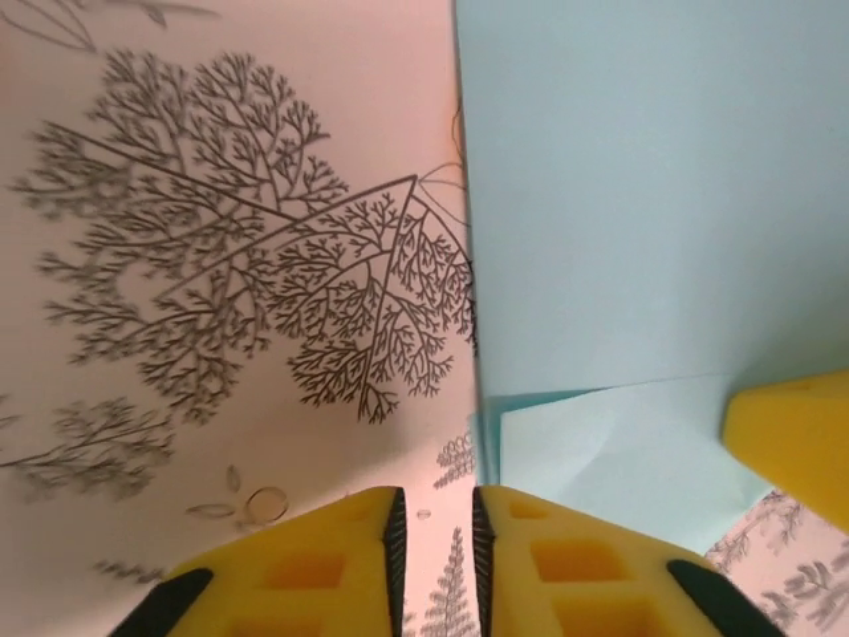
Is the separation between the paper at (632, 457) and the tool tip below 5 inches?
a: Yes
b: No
a
